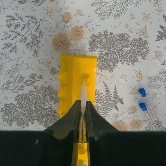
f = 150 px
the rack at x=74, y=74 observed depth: 24.4 cm
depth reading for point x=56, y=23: 31.8 cm
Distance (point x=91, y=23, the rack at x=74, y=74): 13.7 cm
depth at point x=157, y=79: 32.7 cm
